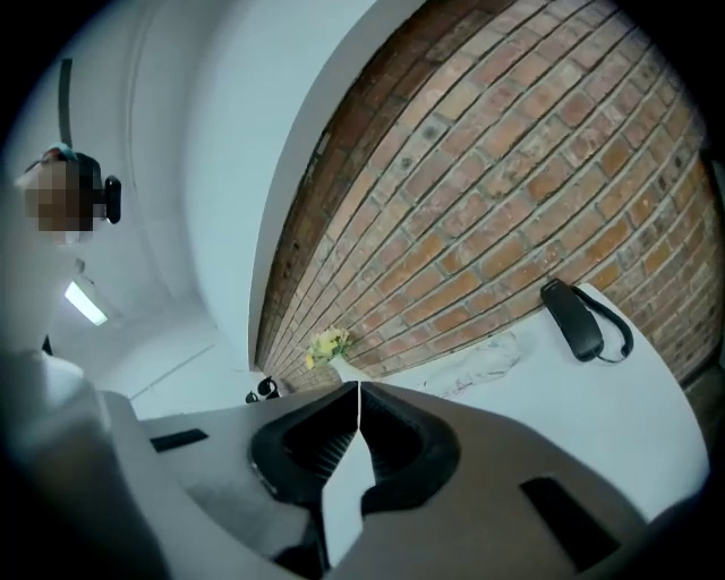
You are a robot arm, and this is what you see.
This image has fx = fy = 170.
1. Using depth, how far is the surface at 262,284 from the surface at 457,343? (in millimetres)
825 mm
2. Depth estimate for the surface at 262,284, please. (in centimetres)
75.0 cm
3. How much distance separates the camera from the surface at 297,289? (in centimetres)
72.7 cm
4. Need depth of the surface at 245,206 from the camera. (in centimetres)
47.1 cm
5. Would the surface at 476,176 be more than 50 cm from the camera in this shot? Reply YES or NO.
NO
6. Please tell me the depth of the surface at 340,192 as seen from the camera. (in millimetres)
429 mm
